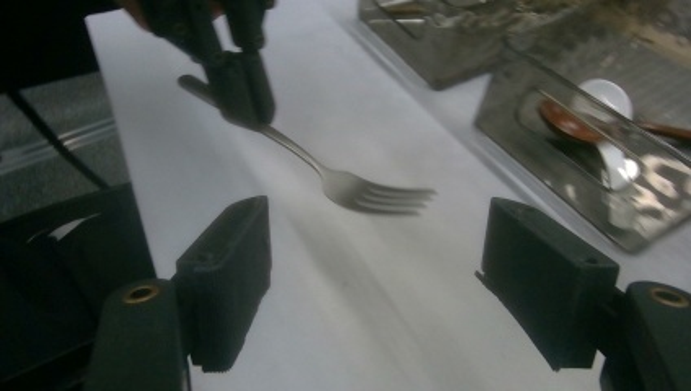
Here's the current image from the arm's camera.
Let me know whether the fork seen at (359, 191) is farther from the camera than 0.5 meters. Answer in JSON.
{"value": false}
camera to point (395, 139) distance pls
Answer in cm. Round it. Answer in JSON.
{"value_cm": 29}
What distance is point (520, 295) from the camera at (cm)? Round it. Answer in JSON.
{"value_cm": 9}
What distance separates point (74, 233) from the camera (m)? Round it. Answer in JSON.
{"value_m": 0.35}
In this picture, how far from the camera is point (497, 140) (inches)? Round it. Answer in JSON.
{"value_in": 11}
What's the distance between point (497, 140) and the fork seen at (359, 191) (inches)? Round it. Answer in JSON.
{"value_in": 5}
